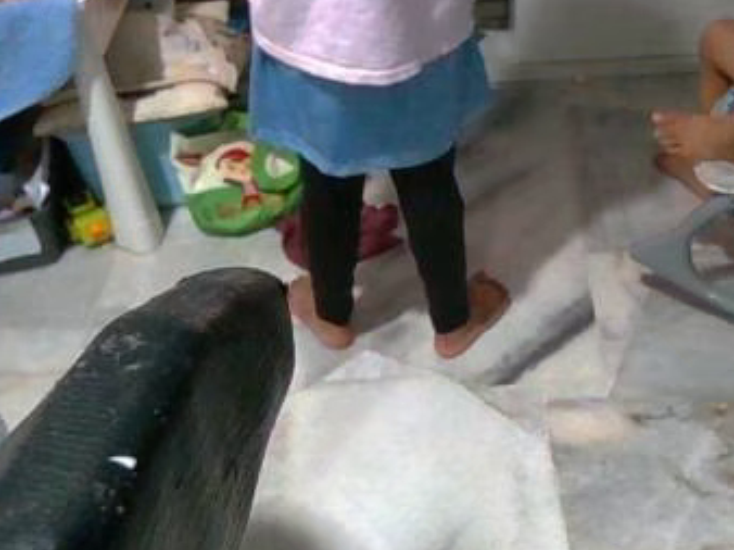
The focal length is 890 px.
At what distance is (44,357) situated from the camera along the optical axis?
4.121 ft

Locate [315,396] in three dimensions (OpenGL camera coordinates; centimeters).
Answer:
(-6.2, -15.4, -115.0)

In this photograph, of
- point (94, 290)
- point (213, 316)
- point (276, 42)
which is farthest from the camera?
point (94, 290)

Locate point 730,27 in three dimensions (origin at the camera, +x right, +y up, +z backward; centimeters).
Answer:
(53.2, 36.4, -123.3)

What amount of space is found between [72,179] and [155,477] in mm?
1462

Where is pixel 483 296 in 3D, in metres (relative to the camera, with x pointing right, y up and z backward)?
(0.162, -0.030, -1.216)

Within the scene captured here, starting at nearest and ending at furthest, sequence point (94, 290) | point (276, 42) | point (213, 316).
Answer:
point (213, 316) < point (276, 42) < point (94, 290)

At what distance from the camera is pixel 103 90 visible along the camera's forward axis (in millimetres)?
1266

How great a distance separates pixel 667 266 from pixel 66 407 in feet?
3.811

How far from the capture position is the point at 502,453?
1.044 metres

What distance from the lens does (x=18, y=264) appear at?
55.52 inches

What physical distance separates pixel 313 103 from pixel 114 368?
2.879ft

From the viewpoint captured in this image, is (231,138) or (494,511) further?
(231,138)

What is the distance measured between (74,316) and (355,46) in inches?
26.17

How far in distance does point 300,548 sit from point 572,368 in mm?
406

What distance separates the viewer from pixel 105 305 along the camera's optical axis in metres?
1.328

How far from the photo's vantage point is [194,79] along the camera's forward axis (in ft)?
4.608

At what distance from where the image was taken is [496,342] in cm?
118.6

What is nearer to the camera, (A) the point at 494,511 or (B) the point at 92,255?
(A) the point at 494,511

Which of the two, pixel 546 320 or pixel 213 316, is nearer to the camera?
pixel 213 316

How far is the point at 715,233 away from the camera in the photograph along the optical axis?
129.8 centimetres

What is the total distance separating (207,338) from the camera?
7.7cm

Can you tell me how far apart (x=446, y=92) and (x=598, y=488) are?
476 millimetres
